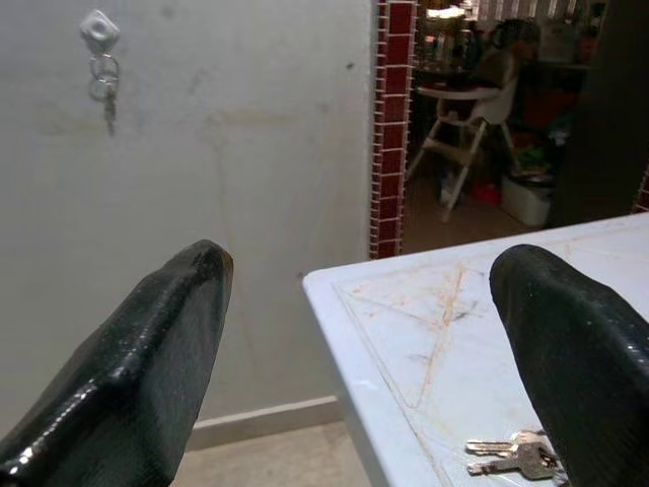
The surface at (131, 119) and the surface at (75, 83) are 9.4 centimeters apart.
The surface at (356, 191) and the surface at (411, 84) are 23.1 centimeters apart.
The surface at (386, 22) and the surface at (272, 269) are 52.5 centimeters apart.
The camera sees the surface at (223, 121) at a depth of 75.4 centimeters.
